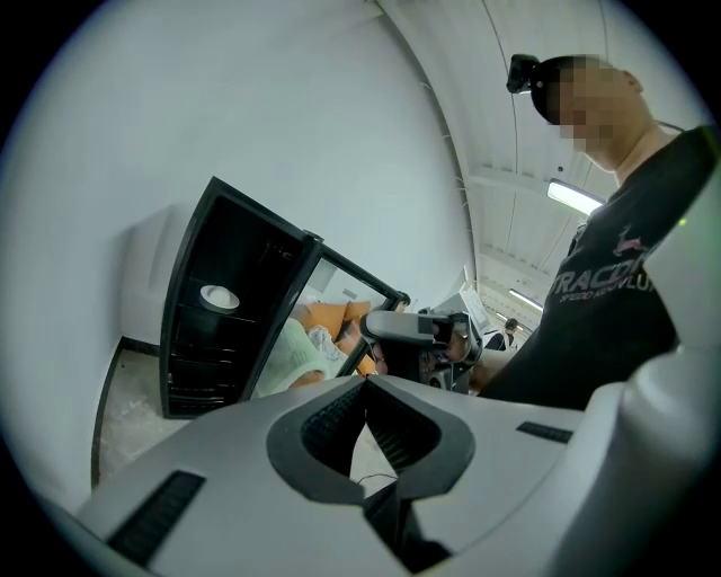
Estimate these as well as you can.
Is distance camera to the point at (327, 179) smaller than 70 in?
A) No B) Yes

B) Yes

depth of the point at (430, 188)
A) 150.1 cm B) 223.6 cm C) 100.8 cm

A) 150.1 cm

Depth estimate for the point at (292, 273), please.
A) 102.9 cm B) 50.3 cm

B) 50.3 cm

